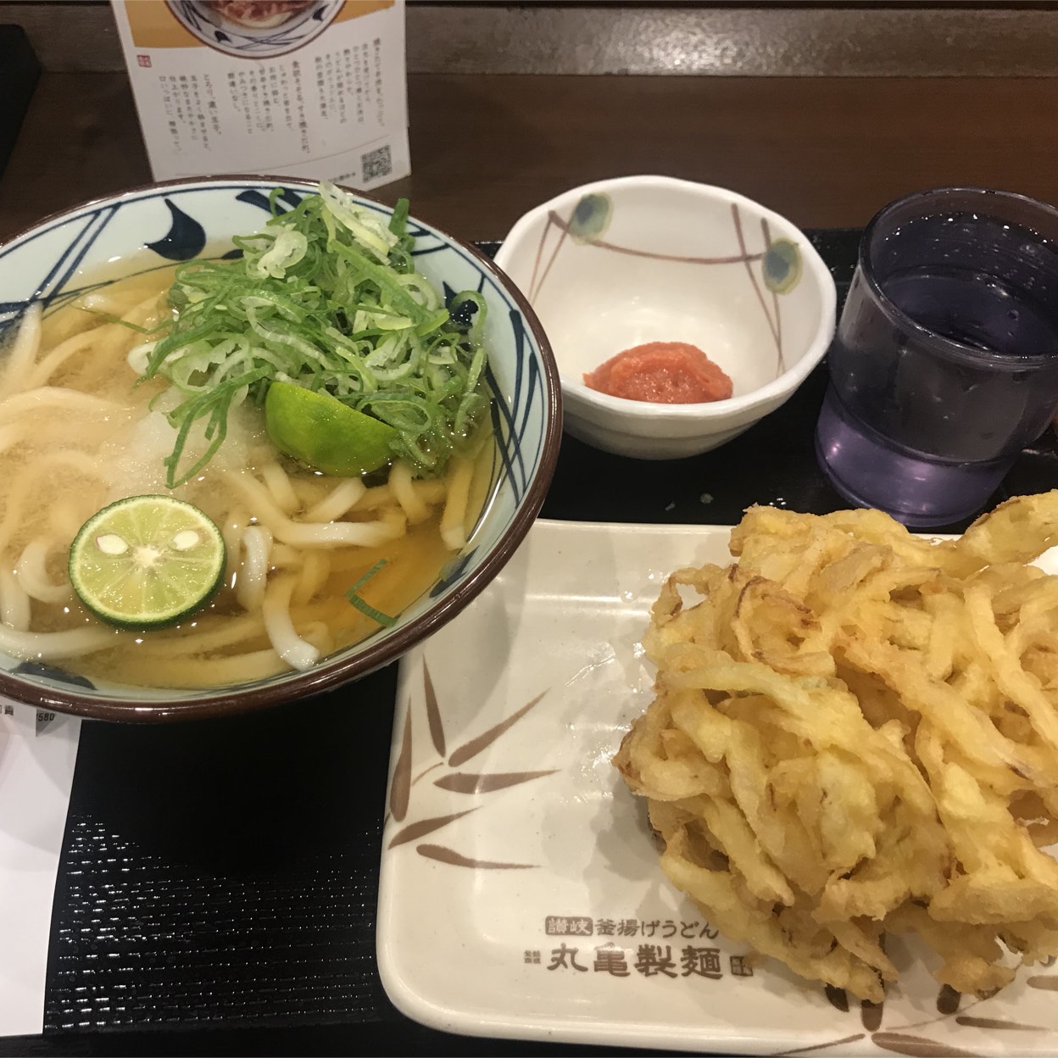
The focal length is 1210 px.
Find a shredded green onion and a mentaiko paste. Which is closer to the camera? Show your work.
Shredded green onion: pixel (323, 332), depth ≈ 33.7 cm
Mentaiko paste: pixel (661, 375), depth ≈ 39.1 cm
Comparison: 33.7 < 39.1
Answer: shredded green onion
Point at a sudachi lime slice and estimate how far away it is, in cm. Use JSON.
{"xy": [146, 561], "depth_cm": 30.9}
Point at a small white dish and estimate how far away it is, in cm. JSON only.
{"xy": [670, 297], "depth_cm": 42.9}
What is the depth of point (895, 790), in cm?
27.1
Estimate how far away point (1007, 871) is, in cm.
26.1
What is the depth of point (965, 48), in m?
0.549
